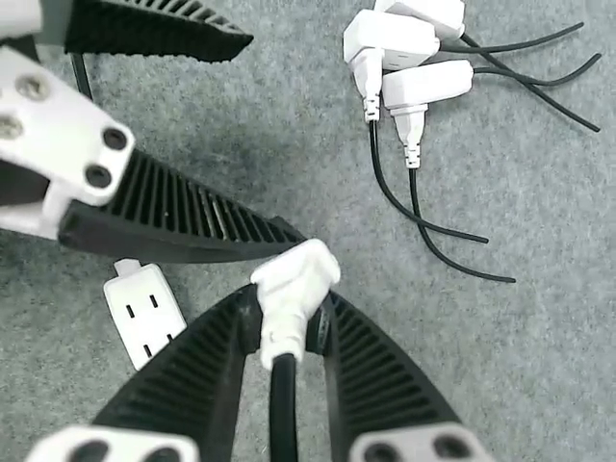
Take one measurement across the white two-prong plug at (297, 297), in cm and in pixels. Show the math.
Physical size ≈ 2.8 cm
Opposite edges: (292, 249), (304, 350)
Size in the image = √((304 - 292)² + (350 - 249)²) = 102 px
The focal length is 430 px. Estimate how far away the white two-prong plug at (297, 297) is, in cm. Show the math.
Distance from the camera = focal length × physical size / size in the image = 430 × 2.8 / 102 = 11.8 cm
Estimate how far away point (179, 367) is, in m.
0.095
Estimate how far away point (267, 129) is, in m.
0.269
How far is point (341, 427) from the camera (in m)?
0.084
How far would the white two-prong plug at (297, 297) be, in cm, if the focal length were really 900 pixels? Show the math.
Distance from the camera = focal length × physical size / size in the image = 900 × 2.8 / 102 = 24.7 cm
